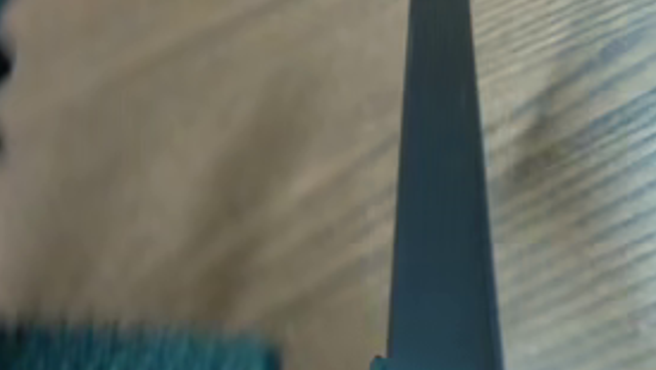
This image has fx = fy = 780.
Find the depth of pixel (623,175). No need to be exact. 27 cm
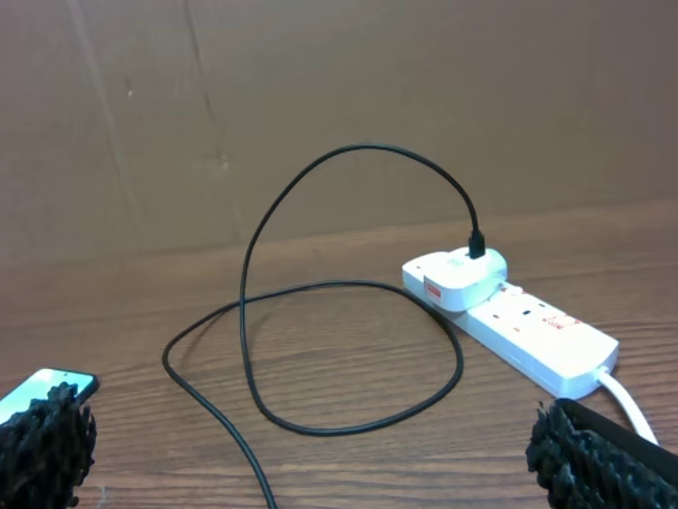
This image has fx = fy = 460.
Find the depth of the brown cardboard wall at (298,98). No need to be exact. 57 cm
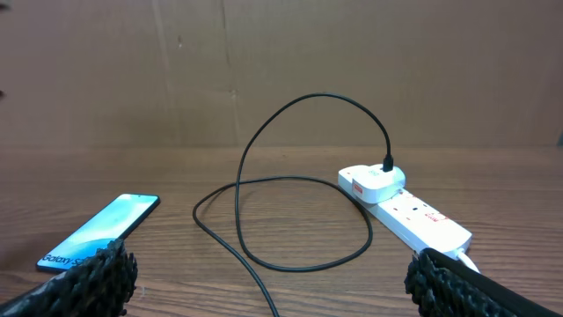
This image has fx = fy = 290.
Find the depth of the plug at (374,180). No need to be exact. 38 cm
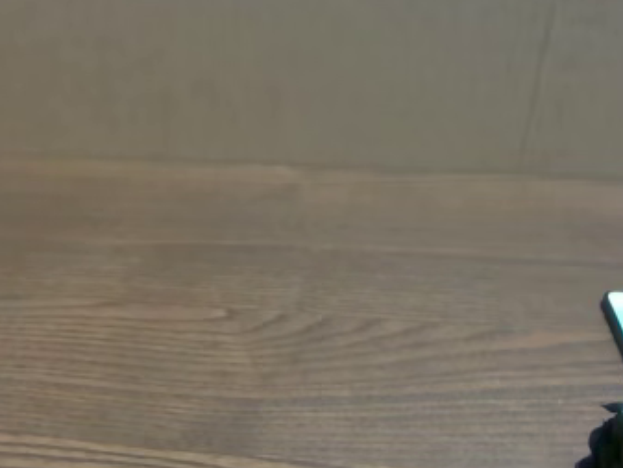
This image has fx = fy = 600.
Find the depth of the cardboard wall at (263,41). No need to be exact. 57 cm
